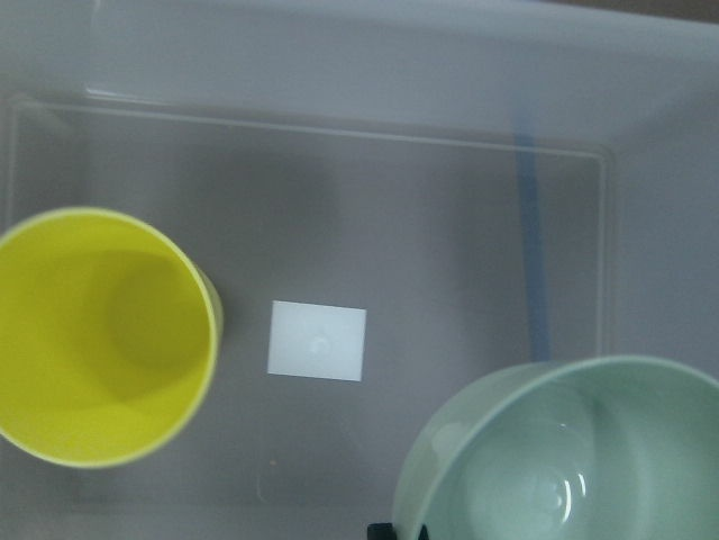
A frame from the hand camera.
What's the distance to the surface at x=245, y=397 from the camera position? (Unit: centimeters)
about 25.0 cm
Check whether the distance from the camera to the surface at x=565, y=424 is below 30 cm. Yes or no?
yes
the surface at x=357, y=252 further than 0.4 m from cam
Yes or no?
no
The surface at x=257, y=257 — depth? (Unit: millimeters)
about 251 mm
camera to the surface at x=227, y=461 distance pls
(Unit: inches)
about 9.8 in
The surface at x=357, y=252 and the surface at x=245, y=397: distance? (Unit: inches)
about 3.5 in
